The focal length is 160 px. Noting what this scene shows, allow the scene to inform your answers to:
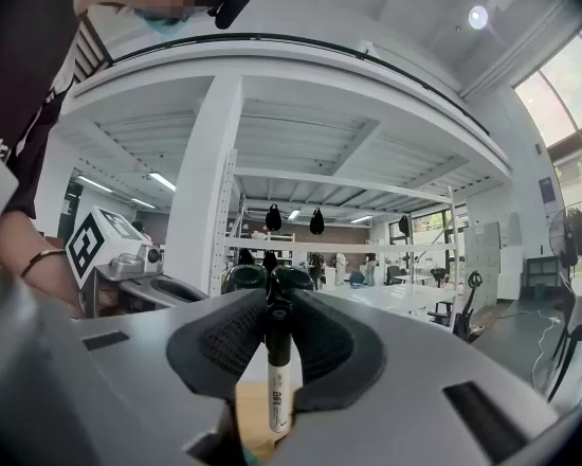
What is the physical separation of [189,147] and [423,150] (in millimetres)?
3141

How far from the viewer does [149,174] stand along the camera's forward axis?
214.8cm

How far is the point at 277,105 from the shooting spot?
1.45m

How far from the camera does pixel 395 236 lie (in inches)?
214.11

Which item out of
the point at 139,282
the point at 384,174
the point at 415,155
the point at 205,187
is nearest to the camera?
the point at 139,282

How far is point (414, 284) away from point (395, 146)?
194.4 cm

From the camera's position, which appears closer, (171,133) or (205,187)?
(205,187)

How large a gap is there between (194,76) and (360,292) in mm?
2387

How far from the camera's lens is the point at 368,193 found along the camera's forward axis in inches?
46.91

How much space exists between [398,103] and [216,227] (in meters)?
1.88

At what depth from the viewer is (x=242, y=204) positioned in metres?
1.46

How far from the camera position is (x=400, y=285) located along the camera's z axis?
1.68 metres

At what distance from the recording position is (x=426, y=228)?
4.56m

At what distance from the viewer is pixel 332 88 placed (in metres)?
0.98

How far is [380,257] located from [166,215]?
7.71 meters

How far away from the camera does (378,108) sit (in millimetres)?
1130

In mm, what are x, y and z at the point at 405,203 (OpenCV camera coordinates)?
(1169, -267, 1432)

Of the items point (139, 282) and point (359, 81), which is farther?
point (359, 81)

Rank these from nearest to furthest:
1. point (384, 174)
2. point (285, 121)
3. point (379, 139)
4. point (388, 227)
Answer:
point (285, 121), point (379, 139), point (384, 174), point (388, 227)

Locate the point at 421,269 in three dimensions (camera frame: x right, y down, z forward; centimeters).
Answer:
(444.5, 134.0, 469.0)

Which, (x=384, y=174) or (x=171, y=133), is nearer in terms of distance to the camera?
(x=171, y=133)

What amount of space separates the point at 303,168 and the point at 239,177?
2.16 metres

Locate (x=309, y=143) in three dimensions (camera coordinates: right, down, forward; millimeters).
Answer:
(289, -1309, 2135)
